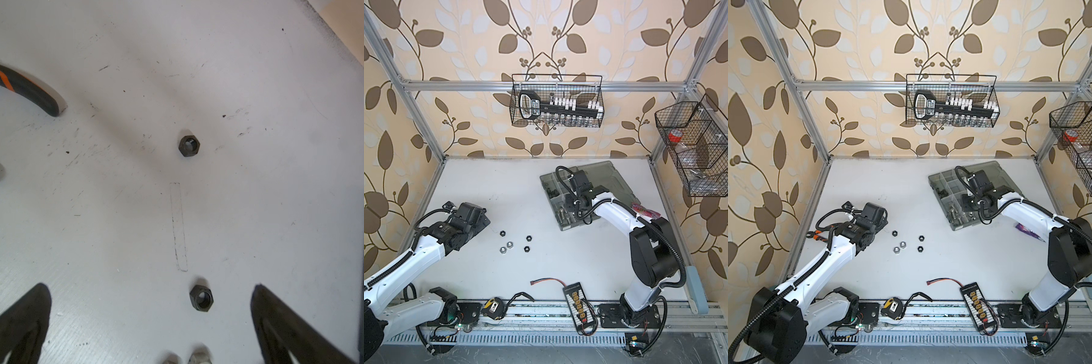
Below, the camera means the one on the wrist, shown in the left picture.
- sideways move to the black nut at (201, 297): right by 54 mm
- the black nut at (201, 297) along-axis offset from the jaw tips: 79 mm
